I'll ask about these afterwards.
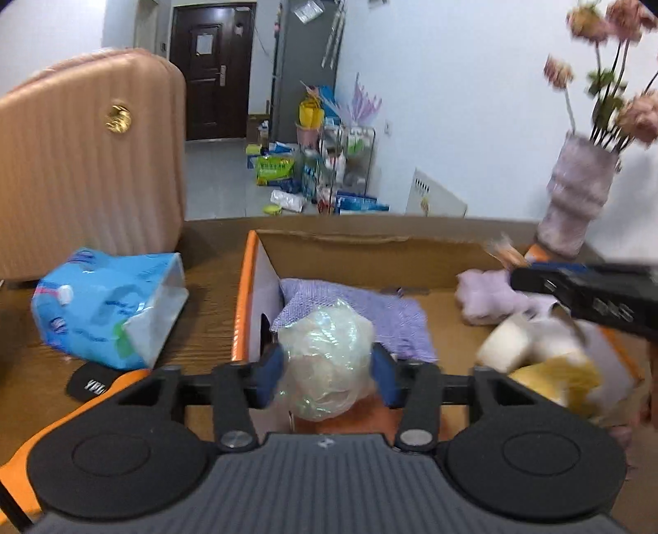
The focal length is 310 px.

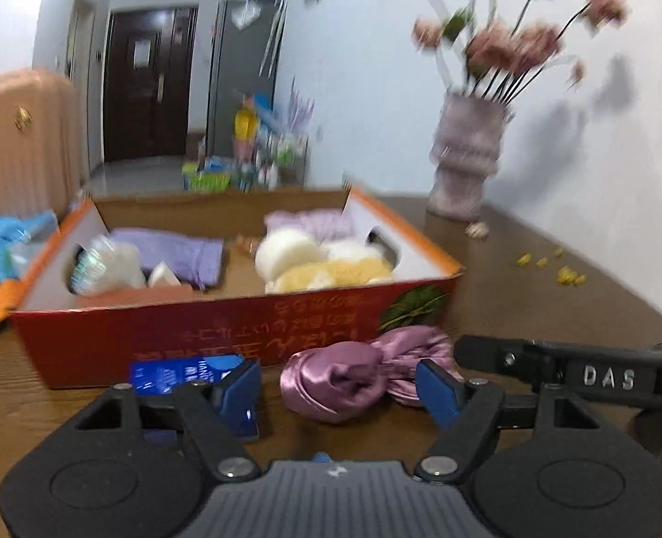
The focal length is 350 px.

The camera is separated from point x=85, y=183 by 297.4 cm.
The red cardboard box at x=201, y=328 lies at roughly 19.9 cm from the camera.
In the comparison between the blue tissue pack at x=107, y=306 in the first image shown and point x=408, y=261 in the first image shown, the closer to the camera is the blue tissue pack at x=107, y=306 in the first image shown.
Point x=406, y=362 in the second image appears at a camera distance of 21.9 cm.
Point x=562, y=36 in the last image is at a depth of 49.8 cm.
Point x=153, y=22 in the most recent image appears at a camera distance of 311.6 cm.
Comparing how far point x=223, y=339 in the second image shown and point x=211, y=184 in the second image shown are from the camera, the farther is point x=211, y=184 in the second image shown.
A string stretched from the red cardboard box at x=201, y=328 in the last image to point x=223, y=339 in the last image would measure 1.7 cm.
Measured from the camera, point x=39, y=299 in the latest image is 18.6 cm away.
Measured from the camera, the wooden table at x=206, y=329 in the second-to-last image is 25.8 cm away.
